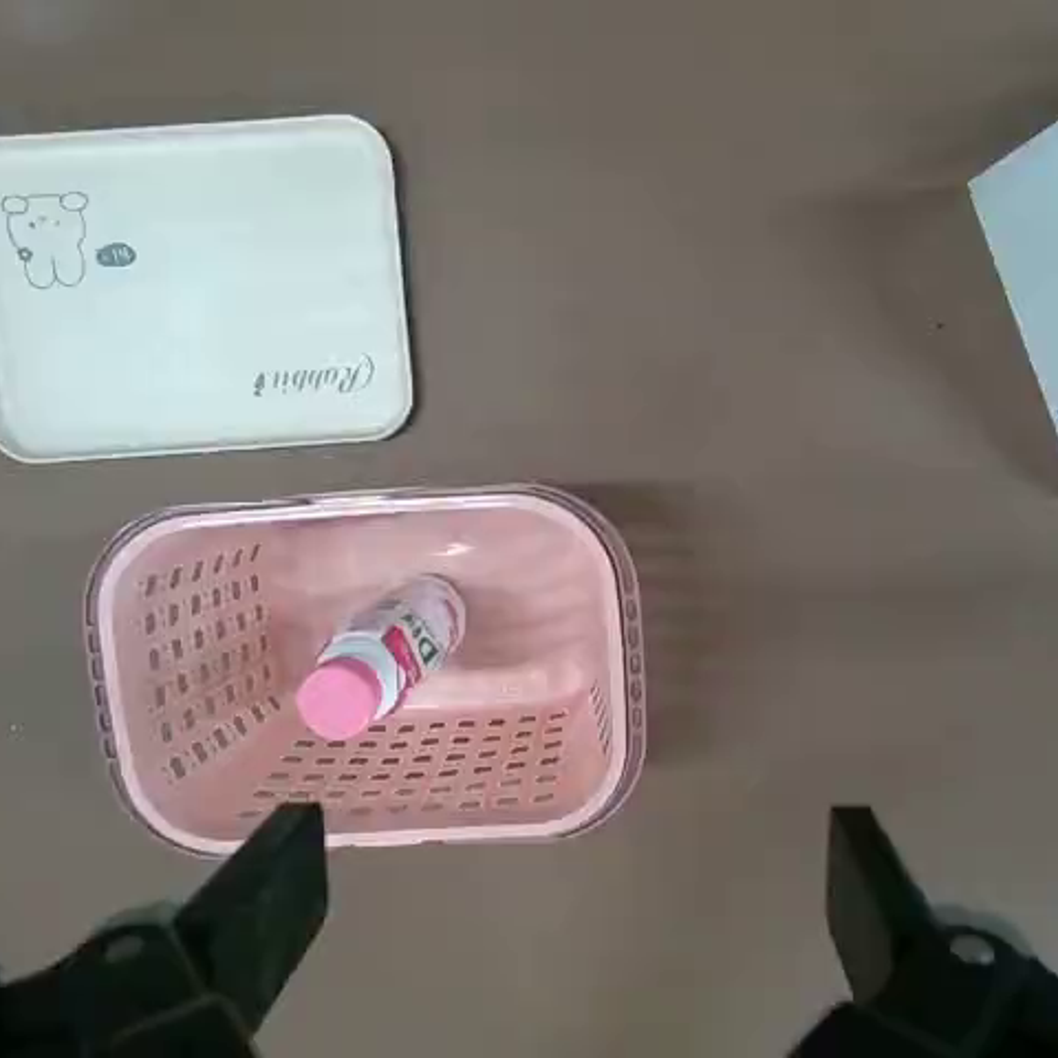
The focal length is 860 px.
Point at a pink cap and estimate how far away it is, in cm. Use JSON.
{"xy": [338, 699], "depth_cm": 43.2}
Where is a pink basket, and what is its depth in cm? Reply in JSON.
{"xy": [214, 605], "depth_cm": 55.5}
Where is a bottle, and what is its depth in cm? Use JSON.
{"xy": [400, 640], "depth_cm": 48.4}
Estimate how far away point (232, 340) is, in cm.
60.3
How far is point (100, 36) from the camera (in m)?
0.578
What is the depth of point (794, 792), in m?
0.654
